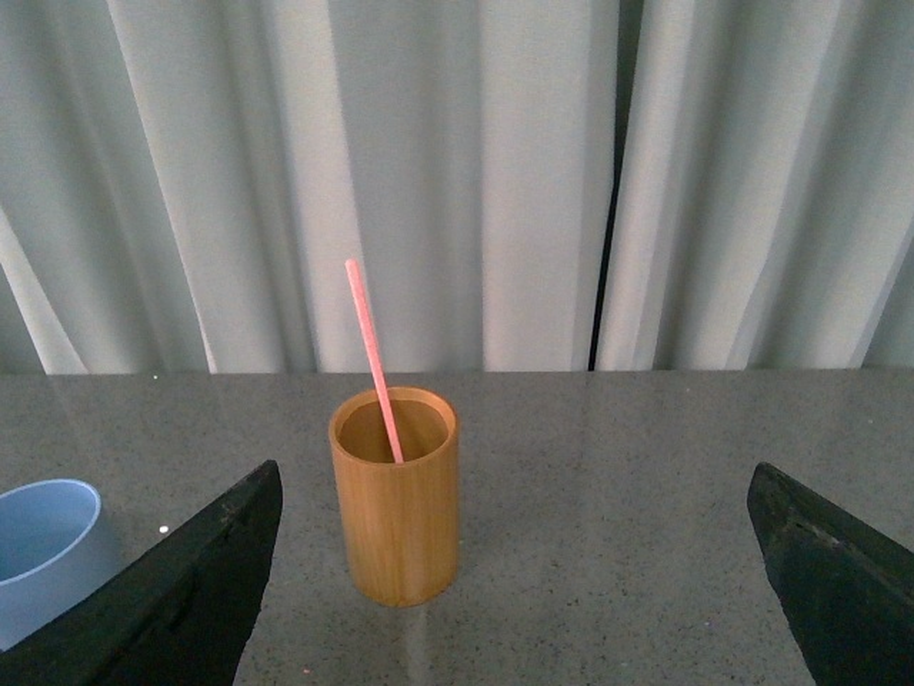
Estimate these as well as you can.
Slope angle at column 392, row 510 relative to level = 89 deg
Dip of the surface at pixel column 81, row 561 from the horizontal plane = 84 deg
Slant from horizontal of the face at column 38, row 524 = 81 deg
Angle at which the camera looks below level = 29 deg
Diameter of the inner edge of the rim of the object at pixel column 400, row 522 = 7.5 centimeters
